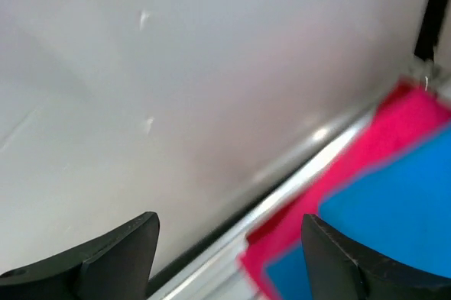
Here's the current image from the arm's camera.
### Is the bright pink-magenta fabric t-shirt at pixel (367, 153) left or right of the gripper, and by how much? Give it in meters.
Right by 0.10 m

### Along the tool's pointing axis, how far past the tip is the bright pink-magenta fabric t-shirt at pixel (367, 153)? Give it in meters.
0.07 m

